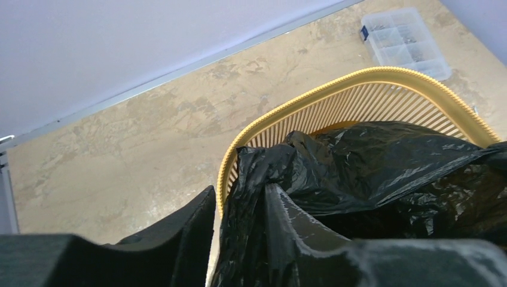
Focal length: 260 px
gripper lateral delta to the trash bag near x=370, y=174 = right: 3.6 inches
